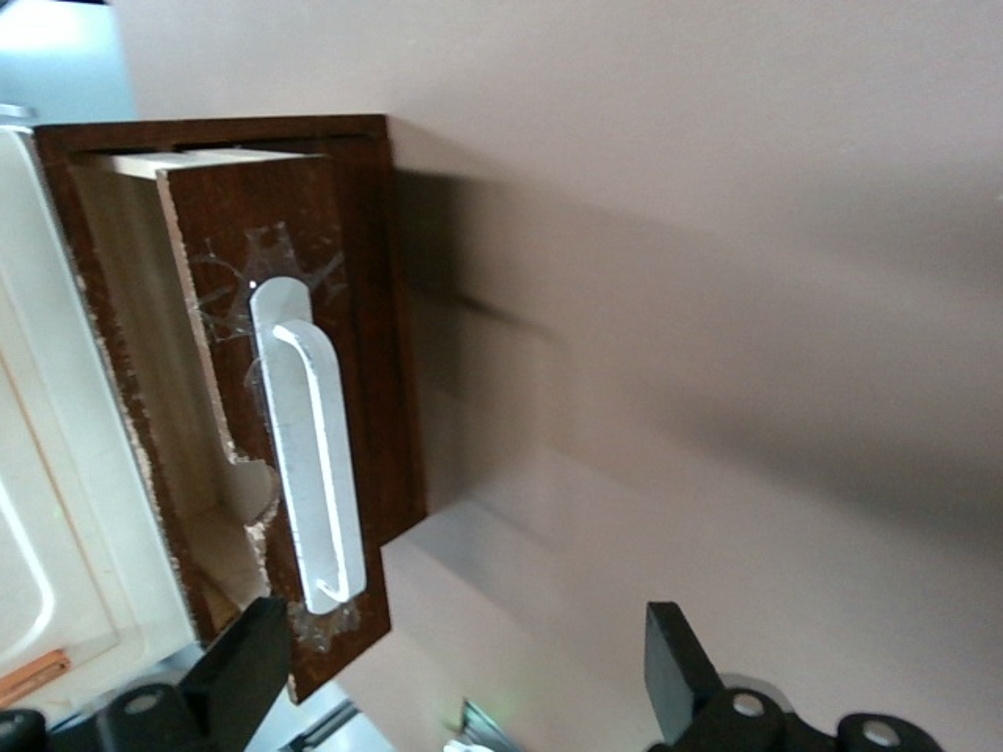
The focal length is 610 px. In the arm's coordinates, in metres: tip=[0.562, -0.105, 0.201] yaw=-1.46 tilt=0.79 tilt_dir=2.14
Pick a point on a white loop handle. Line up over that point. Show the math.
White loop handle: pixel (309, 467)
Going straight down, the gripper lands at: (754, 344)
Offset right in the picture ≈ -0.174 m
Offset up in the picture ≈ -0.072 m
Picture right, in the arm's axes = (cos(yaw), sin(yaw)) = (cos(-1.46), sin(-1.46)) = (0.111, -0.994)
Picture up, in the arm's axes = (-sin(yaw), cos(yaw)) = (0.994, 0.111)
Move = offset right · picture right + offset up · picture up = -0.174 · (0.111, -0.994) + (-0.072) · (0.994, 0.111) = (-0.091, 0.165) m
Target = tip + move = (0.562, -0.105) + (-0.091, 0.165) = (0.471, 0.060) m
Distance to move = √((-0.091)² + 0.165²) = 0.188 m
Lined up before the move (within 0.02 m)? 0.188 ≥ 0.02, so no
